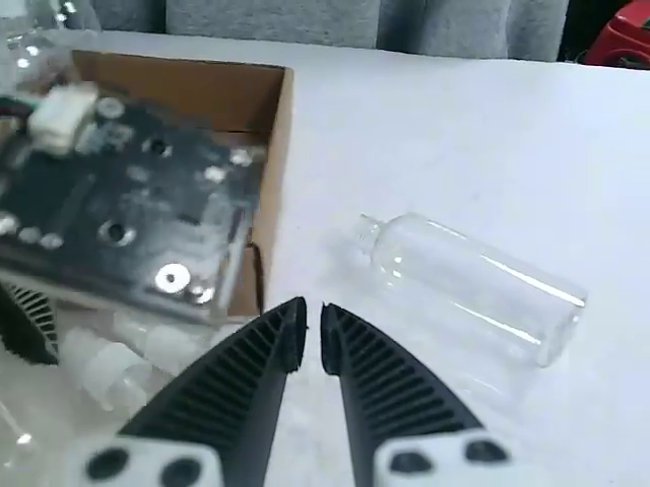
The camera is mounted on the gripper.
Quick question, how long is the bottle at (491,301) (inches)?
5.6
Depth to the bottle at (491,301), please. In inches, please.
11.4
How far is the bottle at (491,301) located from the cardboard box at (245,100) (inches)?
9.3
